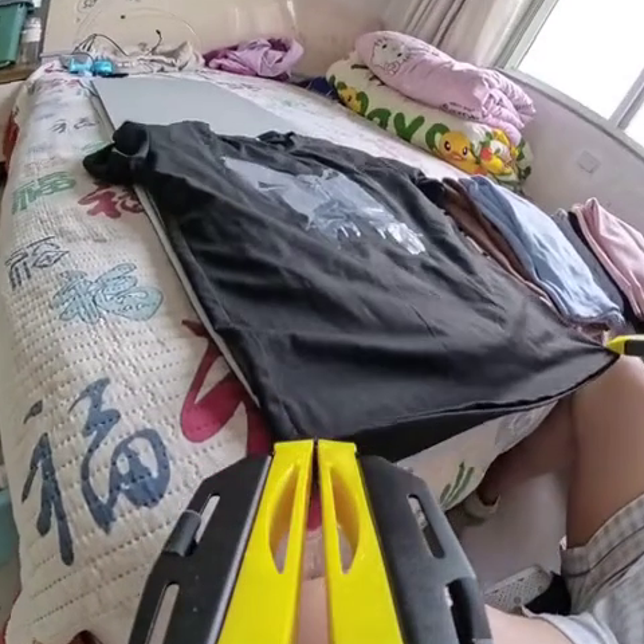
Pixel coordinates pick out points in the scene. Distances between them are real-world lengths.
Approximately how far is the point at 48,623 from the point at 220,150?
720 mm

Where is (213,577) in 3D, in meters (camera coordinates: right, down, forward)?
(-0.023, 0.051, 0.063)

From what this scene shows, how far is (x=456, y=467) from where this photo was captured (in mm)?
373

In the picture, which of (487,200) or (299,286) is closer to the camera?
(299,286)

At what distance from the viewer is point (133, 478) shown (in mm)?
196

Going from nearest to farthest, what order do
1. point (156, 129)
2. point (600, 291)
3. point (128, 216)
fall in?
point (128, 216)
point (156, 129)
point (600, 291)

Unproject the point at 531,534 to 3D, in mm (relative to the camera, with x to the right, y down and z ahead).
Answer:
(642, 588, 886)

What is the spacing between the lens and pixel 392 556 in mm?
69

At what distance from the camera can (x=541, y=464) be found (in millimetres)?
750

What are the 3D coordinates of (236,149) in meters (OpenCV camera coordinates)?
(-0.155, -0.333, 0.689)

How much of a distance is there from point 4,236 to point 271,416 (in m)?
0.452

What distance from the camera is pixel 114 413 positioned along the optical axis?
22.4 centimetres

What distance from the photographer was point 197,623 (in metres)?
0.052

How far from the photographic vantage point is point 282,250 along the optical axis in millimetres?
436

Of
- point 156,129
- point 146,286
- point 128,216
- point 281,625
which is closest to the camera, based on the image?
point 281,625

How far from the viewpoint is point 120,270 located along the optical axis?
34.8cm

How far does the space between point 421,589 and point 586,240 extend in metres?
1.314

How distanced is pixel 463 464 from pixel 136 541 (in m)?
0.344

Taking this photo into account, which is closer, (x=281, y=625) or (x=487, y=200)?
(x=281, y=625)

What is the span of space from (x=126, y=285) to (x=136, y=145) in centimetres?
30.4

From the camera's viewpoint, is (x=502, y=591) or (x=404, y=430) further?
(x=502, y=591)

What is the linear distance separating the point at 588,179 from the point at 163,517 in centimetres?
238.0

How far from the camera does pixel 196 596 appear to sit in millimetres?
58
